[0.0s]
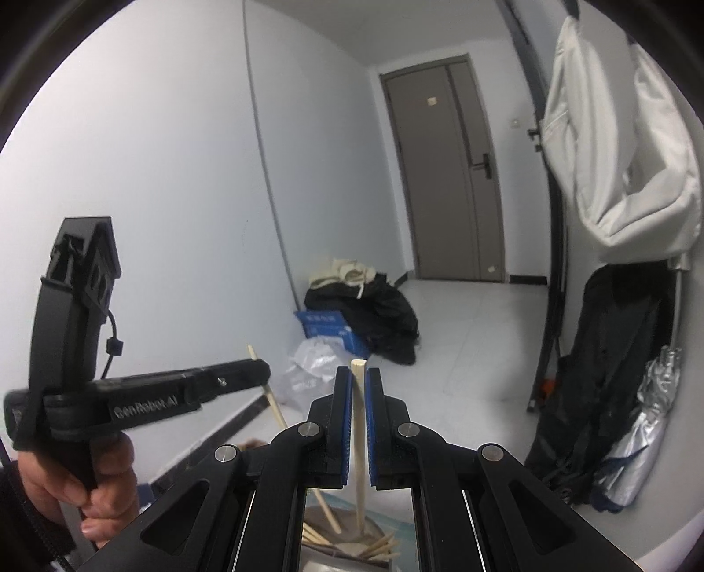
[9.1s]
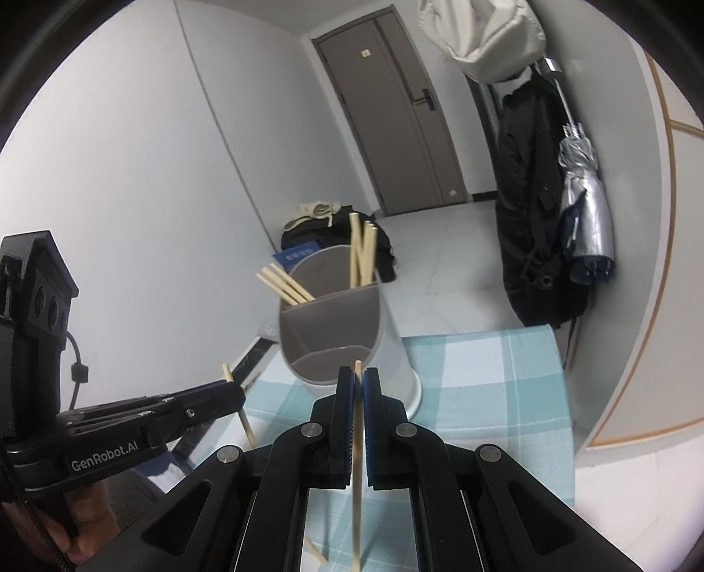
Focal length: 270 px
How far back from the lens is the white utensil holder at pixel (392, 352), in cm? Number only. 23.4
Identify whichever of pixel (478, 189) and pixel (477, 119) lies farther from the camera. pixel (478, 189)
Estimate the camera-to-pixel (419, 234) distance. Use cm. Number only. 190.8
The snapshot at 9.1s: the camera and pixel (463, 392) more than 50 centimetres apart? Nope.
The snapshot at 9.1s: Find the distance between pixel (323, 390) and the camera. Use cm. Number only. 22.7
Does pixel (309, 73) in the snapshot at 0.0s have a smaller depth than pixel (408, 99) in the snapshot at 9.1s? Yep.
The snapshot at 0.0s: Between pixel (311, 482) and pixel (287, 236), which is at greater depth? pixel (287, 236)
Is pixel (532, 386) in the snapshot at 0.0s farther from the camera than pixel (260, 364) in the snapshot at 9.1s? Nope.
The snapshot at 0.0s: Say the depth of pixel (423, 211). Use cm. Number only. 227.7
